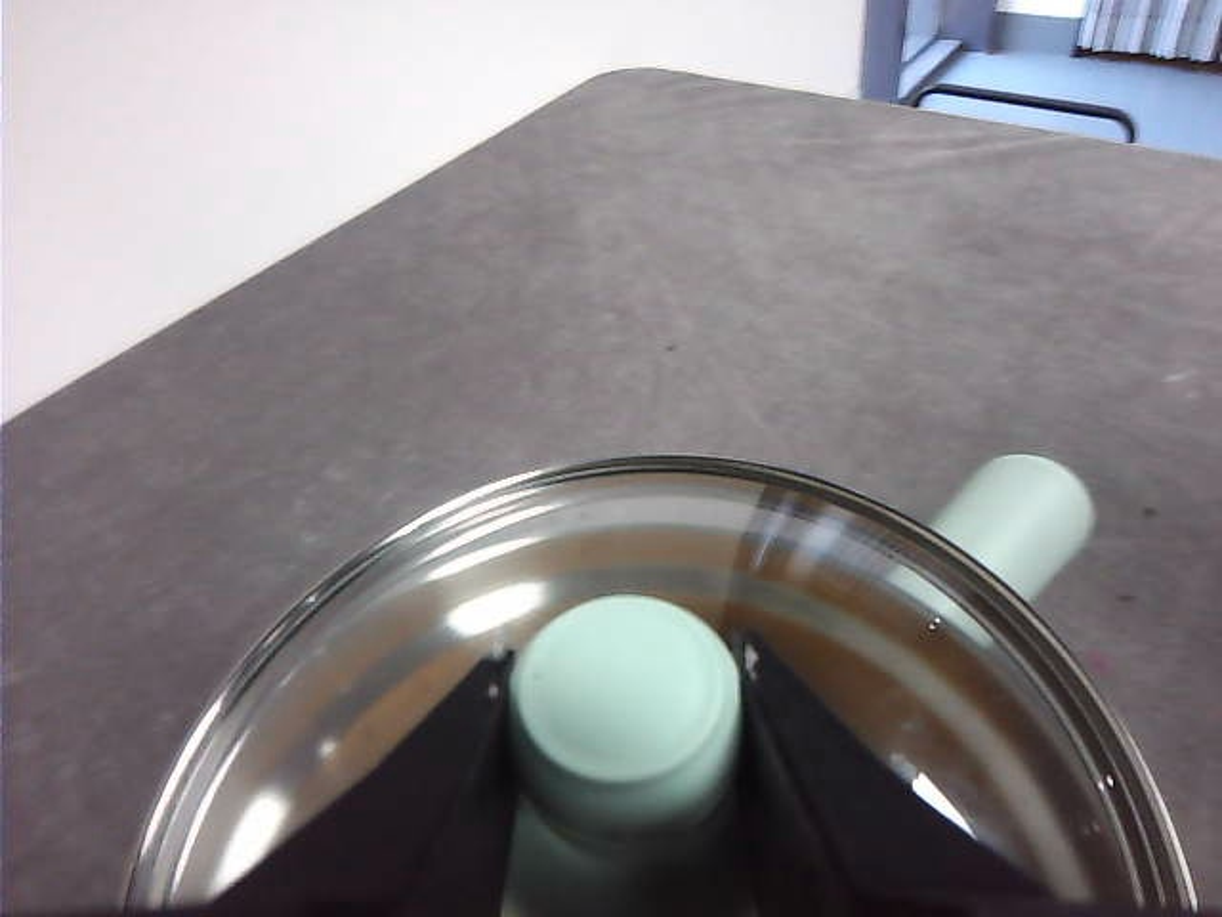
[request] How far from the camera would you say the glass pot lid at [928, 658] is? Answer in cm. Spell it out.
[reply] Seventeen centimetres.
